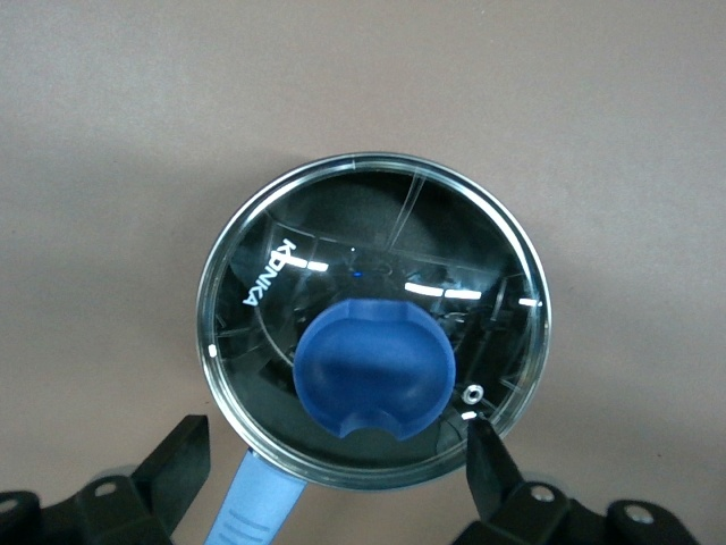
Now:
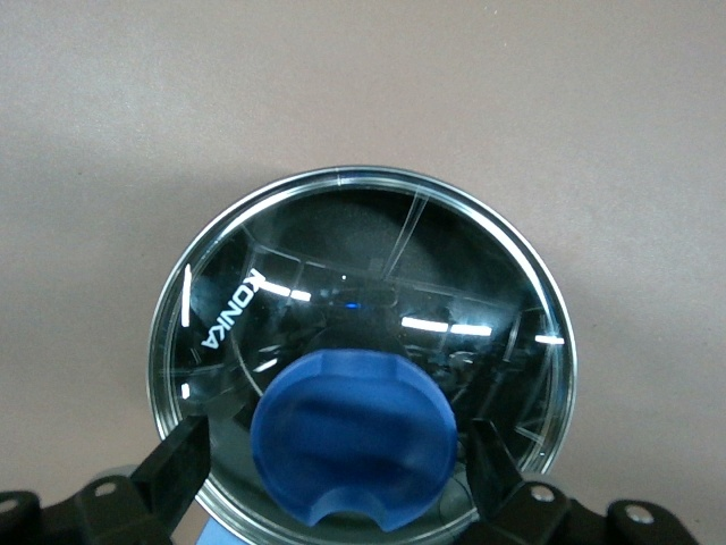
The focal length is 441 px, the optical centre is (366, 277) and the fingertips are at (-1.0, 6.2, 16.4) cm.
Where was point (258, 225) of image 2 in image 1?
[281, 205]
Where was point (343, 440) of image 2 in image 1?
[366, 370]
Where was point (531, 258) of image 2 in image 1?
[515, 229]
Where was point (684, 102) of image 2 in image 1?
[648, 90]
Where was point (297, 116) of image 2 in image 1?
[309, 107]
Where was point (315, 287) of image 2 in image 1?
[328, 259]
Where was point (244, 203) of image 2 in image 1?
[275, 185]
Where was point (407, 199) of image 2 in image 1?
[408, 179]
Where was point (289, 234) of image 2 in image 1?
[305, 213]
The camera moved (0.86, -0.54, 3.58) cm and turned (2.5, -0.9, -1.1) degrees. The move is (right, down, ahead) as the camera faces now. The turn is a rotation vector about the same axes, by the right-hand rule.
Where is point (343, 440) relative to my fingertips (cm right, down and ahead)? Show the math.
Match in image 1: (366, 370)
Lens distortion: small
With the camera's turn undone = (366, 370) rotated by (-2.5, 0.9, 1.1) degrees = (371, 390)
Parallax in y = 390 - 440 = -50 px
Pixels from centre = 390 - 277 = 113 px
Depth = (focal length × move down - pixels from centre × move ahead) / parallax = (441 × (-0.54) - 113 × 3.58) / (-50) = (-238.14 - 404.54) / (-50) = -642.68 / (-50) = 12.9 cm
Right of the camera = (x - centre x) × depth / focal length = (343 - 366) × 12.9 / 441 = -0.7 cm
Down from the camera = (y - centre y) × depth / focal length = (440 - 277) × 12.9 / 441 = 4.8 cm
From the fingertips = (right, down, depth) - fingertips = (-0.7, 4.8, 12.9) - (-1.0, 6.2, 16.4) = (0.3, -1.4, -3.5) cm
Between the fingers? maybe
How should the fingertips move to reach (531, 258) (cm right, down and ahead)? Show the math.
Match in image 1: (515, 229)
Lens distortion: small
With the camera's turn undone = (515, 229) rotated by (-2.5, 0.9, 1.1) degrees = (523, 251)
Parallax in x = 523 - 531 = -8 px, too small to triangulate
Estimated depth ≈ 17.3 cm
Right of the camera = (x - centre x) × depth / focal length = (531 - 366) × 17.3 / 441 = 6.5 cm
Down from the camera = (y - centre y) × depth / focal length = (258 - 277) × 17.3 / 441 = -0.7 cm
From the fingertips = (right, down, depth) - fingertips = (6.5, -0.7, 17.3) - (-1.0, 6.2, 16.4) = (7.5, -6.9, 0.9) cm
Between the fingers? no
